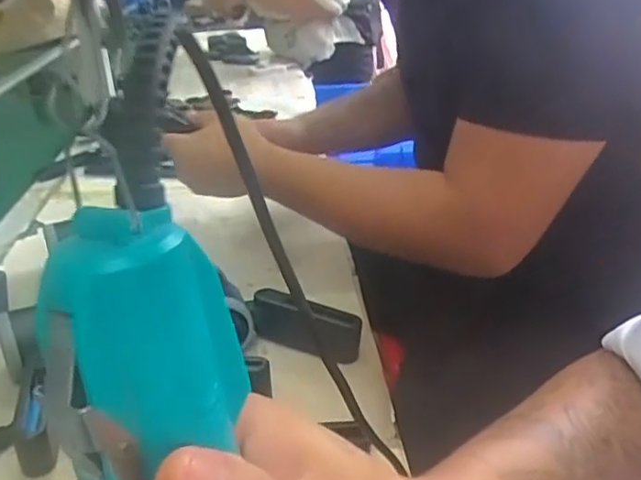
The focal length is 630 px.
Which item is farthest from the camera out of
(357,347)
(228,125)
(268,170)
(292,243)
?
(292,243)

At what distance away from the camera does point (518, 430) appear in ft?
1.028

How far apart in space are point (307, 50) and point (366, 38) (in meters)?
0.167

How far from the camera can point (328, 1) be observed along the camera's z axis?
1.510 meters

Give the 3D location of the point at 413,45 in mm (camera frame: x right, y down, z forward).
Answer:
(114, -241, 778)

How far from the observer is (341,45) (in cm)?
165.4

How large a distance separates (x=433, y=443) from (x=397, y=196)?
260 millimetres

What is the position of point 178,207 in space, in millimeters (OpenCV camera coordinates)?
(-183, -42, 807)

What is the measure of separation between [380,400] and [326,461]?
1.014 feet

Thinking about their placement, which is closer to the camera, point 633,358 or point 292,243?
point 633,358

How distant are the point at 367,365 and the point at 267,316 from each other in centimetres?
10.0

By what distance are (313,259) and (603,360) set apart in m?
0.395

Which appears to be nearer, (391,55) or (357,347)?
(357,347)

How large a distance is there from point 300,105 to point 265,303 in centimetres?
107.9

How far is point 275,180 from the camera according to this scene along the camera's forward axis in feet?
1.997

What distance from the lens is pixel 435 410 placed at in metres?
0.636

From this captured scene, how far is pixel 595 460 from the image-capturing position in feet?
1.018

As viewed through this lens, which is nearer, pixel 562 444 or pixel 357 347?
pixel 562 444

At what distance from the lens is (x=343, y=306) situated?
2.132 feet

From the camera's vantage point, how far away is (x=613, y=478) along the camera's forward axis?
1.023 ft

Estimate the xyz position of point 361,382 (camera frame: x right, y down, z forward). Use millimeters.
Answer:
(34, 119, 520)

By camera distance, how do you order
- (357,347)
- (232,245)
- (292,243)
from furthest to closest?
(232,245) > (292,243) > (357,347)

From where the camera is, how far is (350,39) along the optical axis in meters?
1.679
